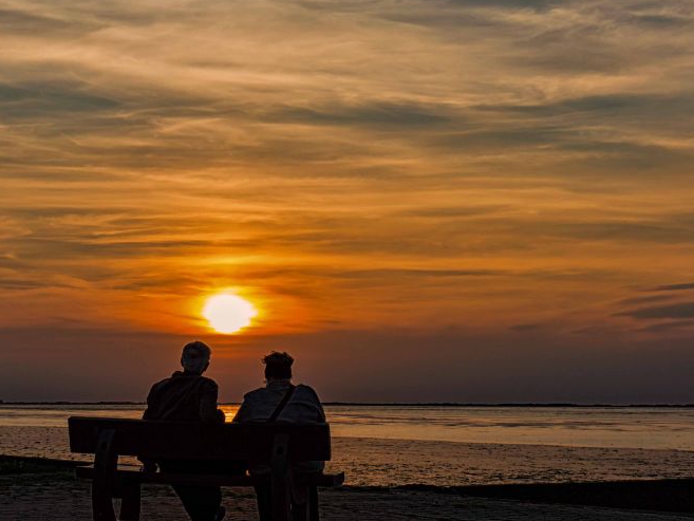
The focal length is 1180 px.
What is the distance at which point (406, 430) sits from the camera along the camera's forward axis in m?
67.5

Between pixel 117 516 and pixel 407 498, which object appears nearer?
pixel 117 516

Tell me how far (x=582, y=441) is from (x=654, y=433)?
1383 cm

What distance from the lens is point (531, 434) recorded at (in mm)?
63060

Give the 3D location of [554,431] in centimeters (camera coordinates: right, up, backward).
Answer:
(1201, -1002, -7037)

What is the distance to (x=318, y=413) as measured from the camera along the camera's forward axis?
11201mm

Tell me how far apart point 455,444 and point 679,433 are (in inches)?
940

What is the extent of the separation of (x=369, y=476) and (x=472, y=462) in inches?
343

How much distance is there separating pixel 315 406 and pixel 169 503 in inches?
198

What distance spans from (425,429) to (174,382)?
60696 millimetres

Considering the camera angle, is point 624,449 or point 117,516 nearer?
point 117,516

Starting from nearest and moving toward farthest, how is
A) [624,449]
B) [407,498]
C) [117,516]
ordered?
[117,516], [407,498], [624,449]

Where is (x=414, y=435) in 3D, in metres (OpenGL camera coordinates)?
(3.23, -8.51, -57.74)

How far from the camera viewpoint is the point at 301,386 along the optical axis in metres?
11.3

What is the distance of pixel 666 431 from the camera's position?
71405mm

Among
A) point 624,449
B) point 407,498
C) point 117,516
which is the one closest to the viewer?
point 117,516

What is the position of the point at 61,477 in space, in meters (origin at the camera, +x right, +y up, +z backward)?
(-4.56, -3.48, -18.60)

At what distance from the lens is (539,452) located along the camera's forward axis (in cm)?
4154

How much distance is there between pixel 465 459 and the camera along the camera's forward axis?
36.0 meters

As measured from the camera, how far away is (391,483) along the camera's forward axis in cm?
2412

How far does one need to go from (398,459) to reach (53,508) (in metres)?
21.2

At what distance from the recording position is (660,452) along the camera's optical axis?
4314 cm
